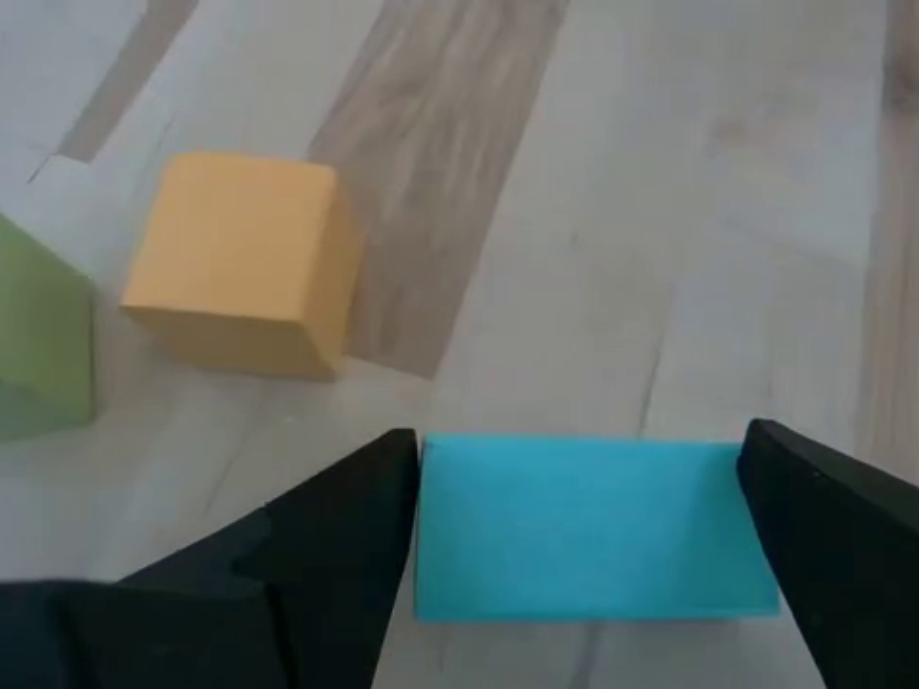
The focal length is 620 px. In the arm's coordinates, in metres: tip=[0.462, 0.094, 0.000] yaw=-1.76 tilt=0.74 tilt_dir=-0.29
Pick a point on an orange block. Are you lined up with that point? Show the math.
Orange block: at (242, 263)
Going straight down, the gripper lands at: (585, 455)
Offset right in the picture ≈ -0.056 m
Offset up in the picture ≈ 0.024 m
Picture right, in the arm's axes = (cos(yaw), sin(yaw)) = (cos(-1.76), sin(-1.76)) = (-0.188, -0.982)
Picture up, in the arm's axes = (-sin(yaw), cos(yaw)) = (0.982, -0.188)
Move = offset right × picture right + offset up × picture up = -0.056 × (-0.188, -0.982) + 0.024 × (0.982, -0.188) = (0.034, 0.050) m
Goal = tip + move = (0.462, 0.094) + (0.034, 0.050) = (0.496, 0.144) m
Length of the move = √(0.034² + 0.050²) = 0.060 m
Lined up (within 0.02 m)? 0.060 ≥ 0.02, so no
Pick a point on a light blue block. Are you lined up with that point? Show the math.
Light blue block: at (579, 531)
Going straight down, the gripper lands at: (585, 455)
Offset right in the picture ≈ -0.002 m
Offset up in the picture ≈ -0.014 m
Picture right, in the arm's axes = (cos(yaw), sin(yaw)) = (cos(-1.76), sin(-1.76)) = (-0.188, -0.982)
Picture up, in the arm's axes = (-sin(yaw), cos(yaw)) = (0.982, -0.188)
Move = offset right × picture right + offset up × picture up = -0.002 × (-0.188, -0.982) + (-0.014) × (0.982, -0.188) = (-0.013, 0.005) m
Goal = tip + move = (0.462, 0.094) + (-0.013, 0.005) = (0.449, 0.099) m
Length of the move = √((-0.013)² + 0.005²) = 0.014 m
Lined up (within 0.02 m)? 0.014 < 0.02, so yes
